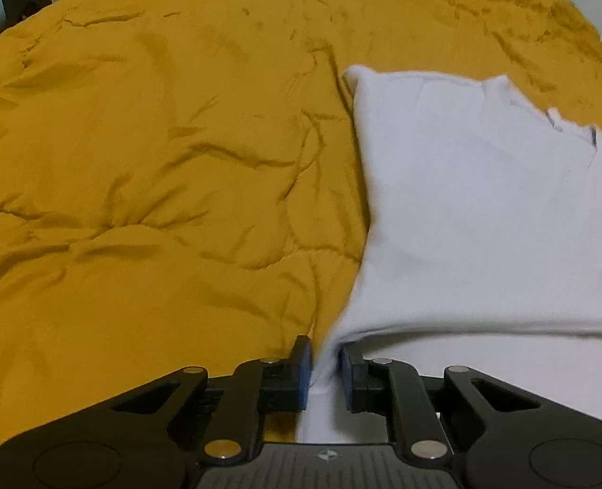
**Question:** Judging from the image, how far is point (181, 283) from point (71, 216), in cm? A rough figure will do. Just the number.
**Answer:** 8

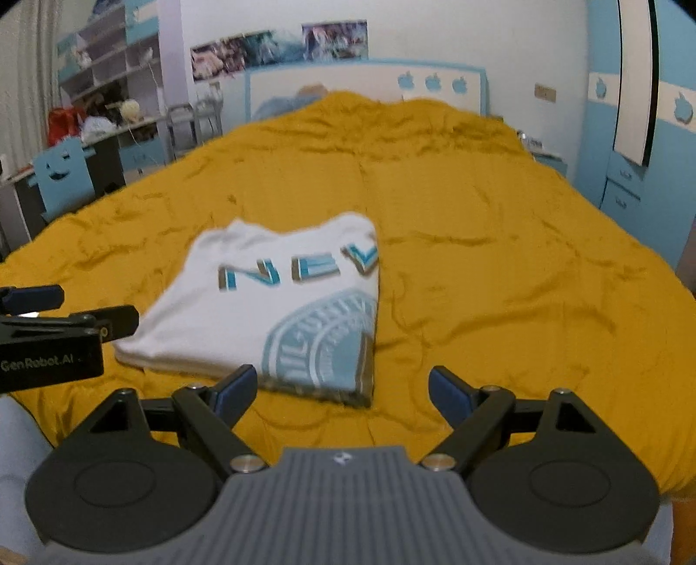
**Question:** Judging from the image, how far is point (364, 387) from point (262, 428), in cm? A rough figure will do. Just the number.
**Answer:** 8

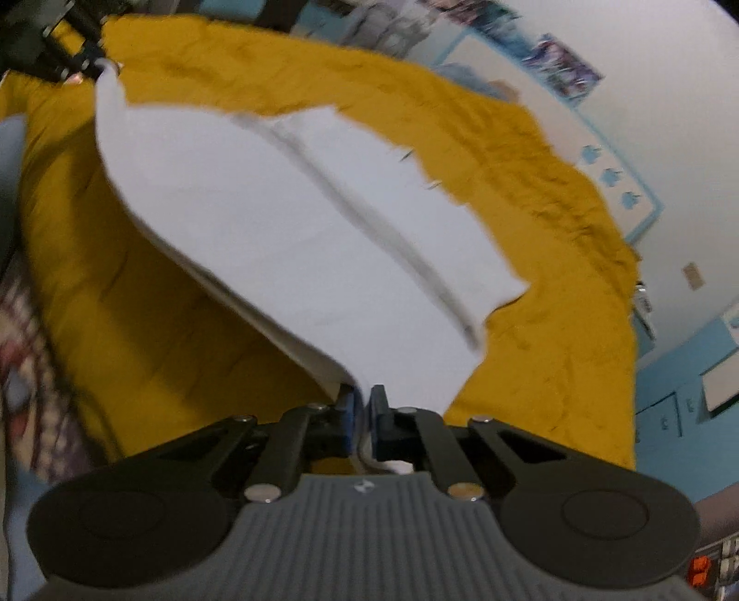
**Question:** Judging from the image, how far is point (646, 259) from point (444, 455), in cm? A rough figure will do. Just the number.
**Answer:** 221

